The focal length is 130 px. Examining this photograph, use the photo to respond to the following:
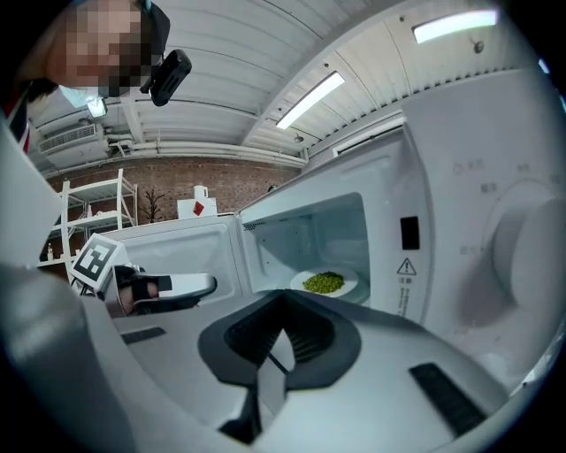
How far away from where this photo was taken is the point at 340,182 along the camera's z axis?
0.096 m

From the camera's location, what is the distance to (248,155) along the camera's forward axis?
238.8cm

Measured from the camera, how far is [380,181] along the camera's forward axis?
0.070 metres

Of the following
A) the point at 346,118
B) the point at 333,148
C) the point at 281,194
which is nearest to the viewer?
the point at 281,194

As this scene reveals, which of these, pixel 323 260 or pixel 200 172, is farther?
pixel 200 172

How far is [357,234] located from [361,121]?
273.2cm

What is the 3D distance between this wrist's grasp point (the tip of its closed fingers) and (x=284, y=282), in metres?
0.278

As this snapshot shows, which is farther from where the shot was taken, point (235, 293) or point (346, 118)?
point (346, 118)

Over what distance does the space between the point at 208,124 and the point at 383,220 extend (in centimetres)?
250.1

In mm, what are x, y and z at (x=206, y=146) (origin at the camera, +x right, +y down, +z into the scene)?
(-1235, -1265, 1819)

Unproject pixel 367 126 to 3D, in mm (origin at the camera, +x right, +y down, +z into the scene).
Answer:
(1534, -1772, 1843)

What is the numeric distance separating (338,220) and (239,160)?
2666 mm

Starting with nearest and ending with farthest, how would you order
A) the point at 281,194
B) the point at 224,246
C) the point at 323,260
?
the point at 281,194 < the point at 224,246 < the point at 323,260

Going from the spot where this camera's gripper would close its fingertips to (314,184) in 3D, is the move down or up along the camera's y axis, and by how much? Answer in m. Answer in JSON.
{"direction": "up", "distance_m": 0.089}

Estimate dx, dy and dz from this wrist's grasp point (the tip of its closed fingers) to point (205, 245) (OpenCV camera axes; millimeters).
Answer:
(-162, -6, 162)

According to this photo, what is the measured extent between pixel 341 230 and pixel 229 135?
2.565 meters

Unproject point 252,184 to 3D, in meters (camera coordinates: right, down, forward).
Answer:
(-0.609, -0.808, 2.617)

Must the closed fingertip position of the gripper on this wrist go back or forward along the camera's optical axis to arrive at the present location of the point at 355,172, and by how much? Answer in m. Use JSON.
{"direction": "back", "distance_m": 0.022}

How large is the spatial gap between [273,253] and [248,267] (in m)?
0.081

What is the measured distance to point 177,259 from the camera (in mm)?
238

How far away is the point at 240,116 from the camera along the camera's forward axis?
65.02 inches

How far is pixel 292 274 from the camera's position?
0.382 metres

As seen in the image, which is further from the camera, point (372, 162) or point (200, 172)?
point (200, 172)

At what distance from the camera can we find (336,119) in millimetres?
1932

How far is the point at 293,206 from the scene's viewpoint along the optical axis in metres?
0.148

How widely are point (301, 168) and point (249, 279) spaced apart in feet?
11.450

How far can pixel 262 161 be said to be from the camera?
270.0cm
